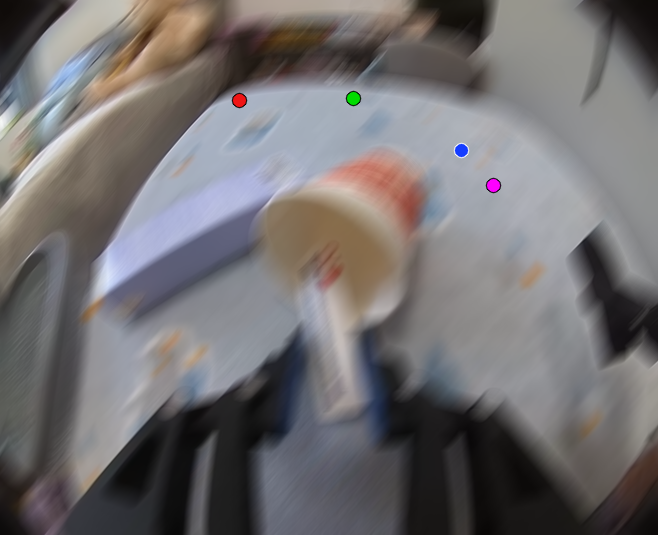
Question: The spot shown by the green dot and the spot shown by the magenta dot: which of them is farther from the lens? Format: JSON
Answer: {"value": "spot shown by the green dot"}

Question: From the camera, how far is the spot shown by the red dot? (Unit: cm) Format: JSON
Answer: {"value_cm": 33.5}

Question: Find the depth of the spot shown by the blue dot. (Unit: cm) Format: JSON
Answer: {"value_cm": 24.5}

